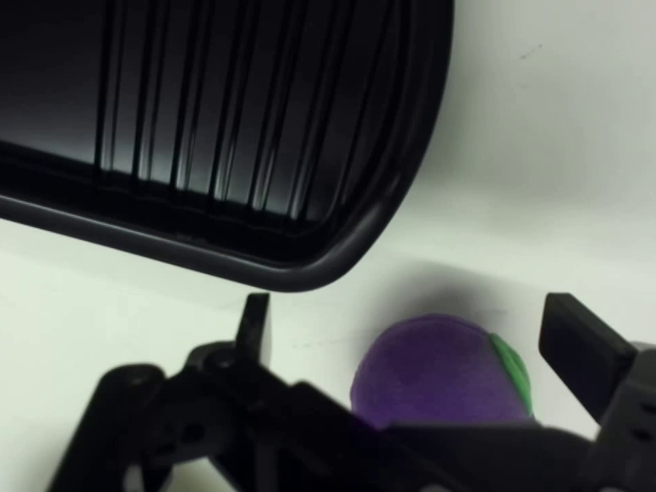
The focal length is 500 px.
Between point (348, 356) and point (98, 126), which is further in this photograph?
point (348, 356)

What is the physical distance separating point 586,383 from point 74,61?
21.6 cm

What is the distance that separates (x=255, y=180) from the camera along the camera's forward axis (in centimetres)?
20.8

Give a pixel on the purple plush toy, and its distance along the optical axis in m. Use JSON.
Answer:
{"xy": [435, 372], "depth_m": 0.178}

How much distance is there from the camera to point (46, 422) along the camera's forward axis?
0.869ft

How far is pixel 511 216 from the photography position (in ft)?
0.674

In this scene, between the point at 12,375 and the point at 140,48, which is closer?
the point at 140,48

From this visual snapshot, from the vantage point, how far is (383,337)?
0.205m

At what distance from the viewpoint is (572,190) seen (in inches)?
7.88

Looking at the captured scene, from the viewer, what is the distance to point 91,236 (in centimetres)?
20.1

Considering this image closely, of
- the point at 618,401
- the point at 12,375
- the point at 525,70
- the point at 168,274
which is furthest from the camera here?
the point at 12,375

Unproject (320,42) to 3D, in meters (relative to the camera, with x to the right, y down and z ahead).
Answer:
(-0.003, -0.077, 0.189)

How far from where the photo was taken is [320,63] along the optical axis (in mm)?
192

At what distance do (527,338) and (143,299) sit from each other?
175 millimetres

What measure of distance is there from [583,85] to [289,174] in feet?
0.376

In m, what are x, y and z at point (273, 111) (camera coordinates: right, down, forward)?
(-0.022, -0.053, 0.199)

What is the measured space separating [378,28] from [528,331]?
0.457 ft

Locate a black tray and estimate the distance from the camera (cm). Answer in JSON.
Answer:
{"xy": [16, 89], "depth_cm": 20.7}

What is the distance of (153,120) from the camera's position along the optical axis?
0.205m
